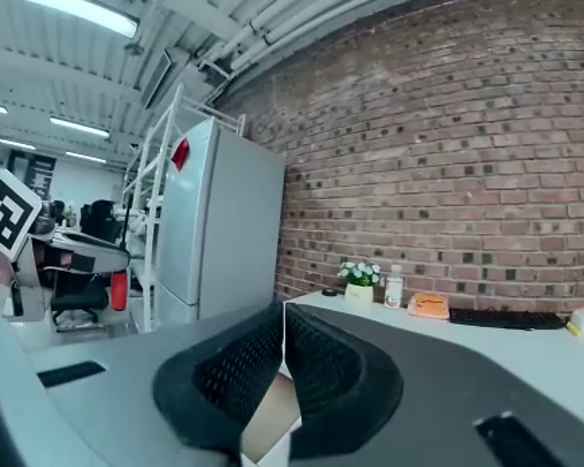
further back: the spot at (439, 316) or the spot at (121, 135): spot at (121, 135)
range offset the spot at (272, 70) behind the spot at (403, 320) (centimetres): 81.0
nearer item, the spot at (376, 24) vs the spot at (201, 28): spot at (376, 24)
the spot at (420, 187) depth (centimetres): 79.2
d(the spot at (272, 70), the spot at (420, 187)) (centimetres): 160.8
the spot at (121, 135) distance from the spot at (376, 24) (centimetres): 482.5
